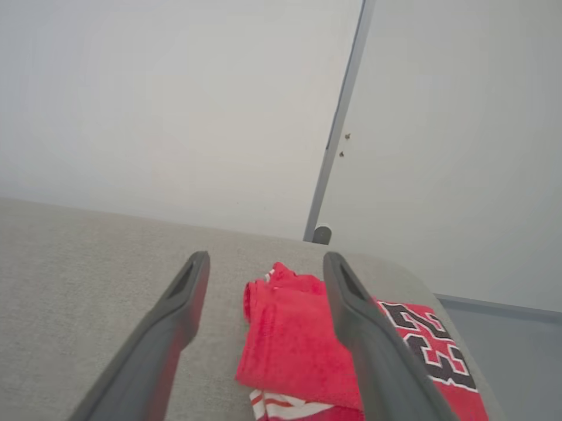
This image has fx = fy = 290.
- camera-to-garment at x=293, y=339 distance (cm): 24.1
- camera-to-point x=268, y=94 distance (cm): 50.6
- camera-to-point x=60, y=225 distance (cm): 37.0
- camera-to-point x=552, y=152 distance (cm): 66.9
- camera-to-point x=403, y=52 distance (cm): 56.2
